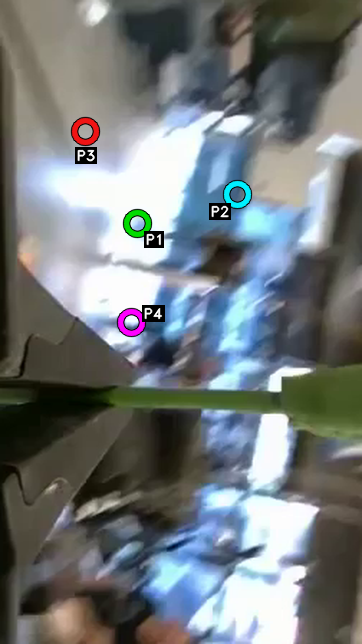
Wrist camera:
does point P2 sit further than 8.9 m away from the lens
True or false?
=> false
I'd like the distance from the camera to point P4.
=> 4.40 m
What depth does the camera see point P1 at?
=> 4.66 m
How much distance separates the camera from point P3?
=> 3.19 m
